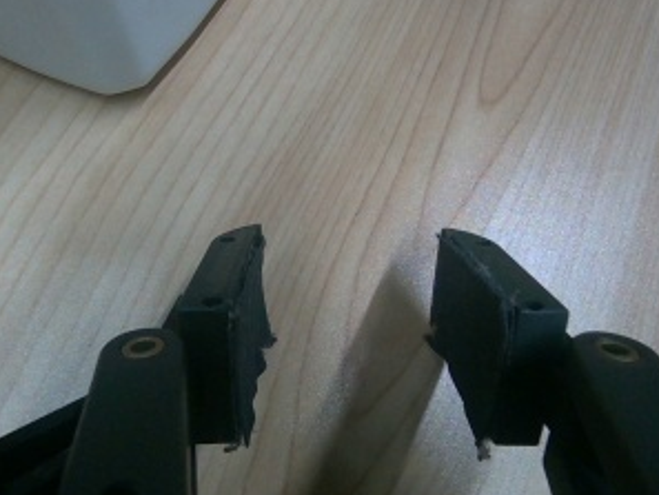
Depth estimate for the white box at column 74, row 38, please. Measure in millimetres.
100 mm
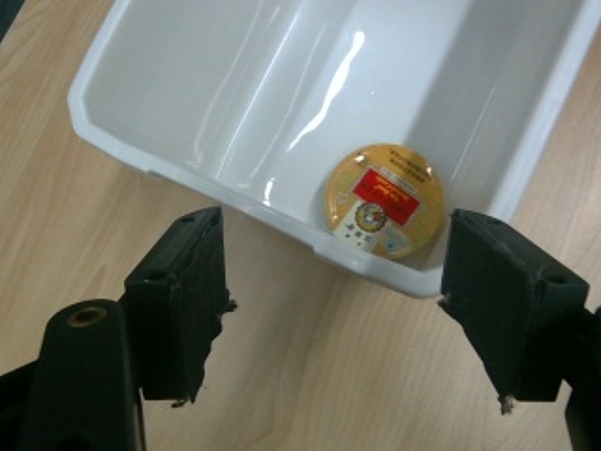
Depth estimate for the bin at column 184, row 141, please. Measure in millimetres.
263 mm
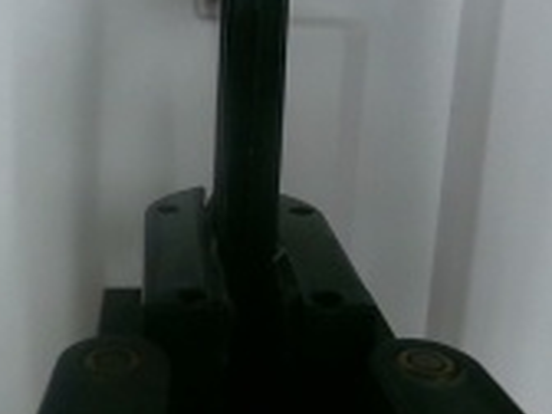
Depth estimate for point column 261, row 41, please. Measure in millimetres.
86 mm
